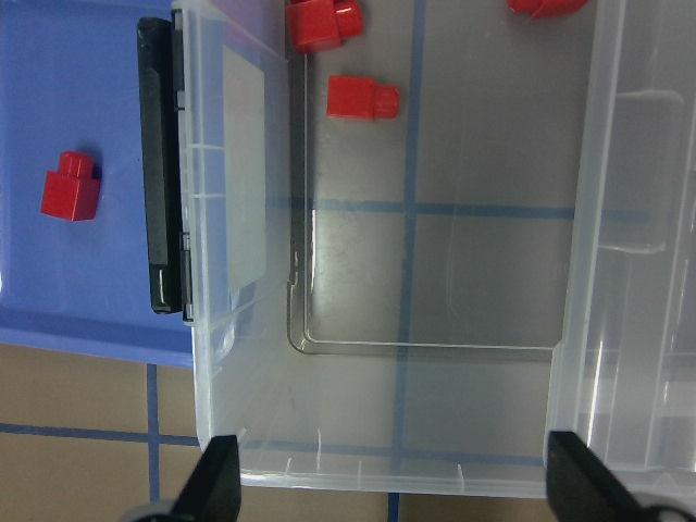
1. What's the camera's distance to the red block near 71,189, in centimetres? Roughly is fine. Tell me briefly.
43 centimetres or so.
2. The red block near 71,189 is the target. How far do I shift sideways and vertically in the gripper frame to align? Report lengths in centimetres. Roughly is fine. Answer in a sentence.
Go 26 centimetres left and 9 centimetres up.
